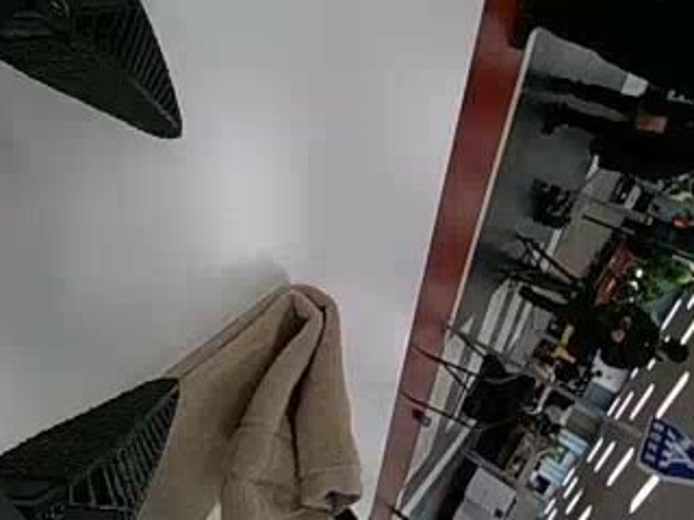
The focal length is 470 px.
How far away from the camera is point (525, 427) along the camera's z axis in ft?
24.659

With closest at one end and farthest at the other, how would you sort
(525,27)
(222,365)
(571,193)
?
(222,365) < (525,27) < (571,193)

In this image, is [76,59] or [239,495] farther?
[239,495]

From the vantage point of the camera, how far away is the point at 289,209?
1.062 ft

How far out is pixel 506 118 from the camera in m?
2.784

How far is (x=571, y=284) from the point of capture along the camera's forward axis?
433.6 centimetres

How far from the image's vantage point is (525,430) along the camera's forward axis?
751.6 centimetres

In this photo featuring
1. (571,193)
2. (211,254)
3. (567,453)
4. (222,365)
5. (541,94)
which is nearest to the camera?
(211,254)

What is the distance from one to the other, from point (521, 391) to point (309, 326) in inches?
133.43

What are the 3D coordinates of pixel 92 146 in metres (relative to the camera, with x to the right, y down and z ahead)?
(-0.108, -0.049, 0.204)

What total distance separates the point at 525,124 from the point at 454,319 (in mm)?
1554

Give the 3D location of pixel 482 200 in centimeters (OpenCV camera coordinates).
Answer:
(89.5, -39.4, 305.6)

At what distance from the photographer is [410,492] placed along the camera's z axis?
17.438 ft

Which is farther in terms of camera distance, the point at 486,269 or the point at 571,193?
the point at 571,193

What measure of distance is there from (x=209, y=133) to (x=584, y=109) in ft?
13.488

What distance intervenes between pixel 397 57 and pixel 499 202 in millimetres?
3192

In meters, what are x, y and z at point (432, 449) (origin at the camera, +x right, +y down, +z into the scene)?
(0.954, 2.107, 5.169)

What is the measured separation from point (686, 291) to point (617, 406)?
7.485ft

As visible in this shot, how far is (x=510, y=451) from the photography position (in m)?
7.526

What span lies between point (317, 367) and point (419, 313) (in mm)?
2753

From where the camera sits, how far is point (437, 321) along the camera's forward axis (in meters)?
3.407

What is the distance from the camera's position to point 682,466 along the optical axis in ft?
8.793

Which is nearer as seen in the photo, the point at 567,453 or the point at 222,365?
the point at 222,365
